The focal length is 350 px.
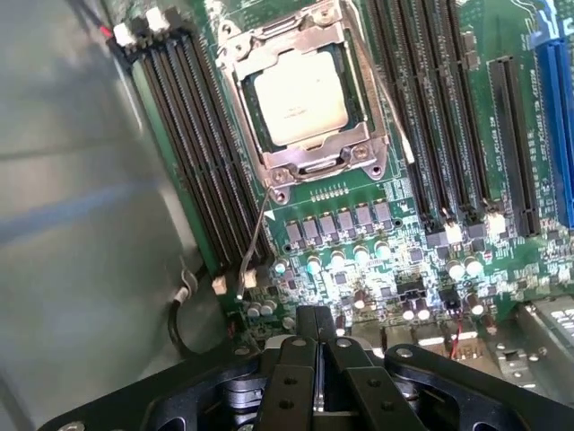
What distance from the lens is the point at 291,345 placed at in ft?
0.355

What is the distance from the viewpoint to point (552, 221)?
18.4 cm

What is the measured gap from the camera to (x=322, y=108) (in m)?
0.182

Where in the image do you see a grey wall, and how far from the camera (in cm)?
[82,224], 15.0 cm

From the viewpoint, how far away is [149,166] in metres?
0.204

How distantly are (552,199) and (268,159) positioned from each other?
0.492ft

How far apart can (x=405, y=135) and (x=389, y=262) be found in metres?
0.073

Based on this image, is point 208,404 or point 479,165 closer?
point 208,404

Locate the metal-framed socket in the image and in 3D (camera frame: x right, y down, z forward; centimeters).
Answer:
(316, 163), at (1.6, -3.0, 19.2)

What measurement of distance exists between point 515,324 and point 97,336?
0.218 metres

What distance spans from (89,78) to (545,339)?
26.5 cm

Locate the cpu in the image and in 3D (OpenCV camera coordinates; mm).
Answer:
(300,97), at (7, -63, 182)

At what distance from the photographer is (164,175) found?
215mm

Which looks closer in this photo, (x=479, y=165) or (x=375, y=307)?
(x=479, y=165)

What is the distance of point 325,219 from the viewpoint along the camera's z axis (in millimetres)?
200

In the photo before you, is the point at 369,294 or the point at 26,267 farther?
the point at 369,294

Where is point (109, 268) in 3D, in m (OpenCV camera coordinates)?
(-0.081, 0.023, 0.160)

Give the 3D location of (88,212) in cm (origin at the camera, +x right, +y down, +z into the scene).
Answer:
(-8.8, -0.3, 15.5)

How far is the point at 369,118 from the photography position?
184mm

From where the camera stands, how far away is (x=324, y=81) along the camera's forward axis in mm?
178
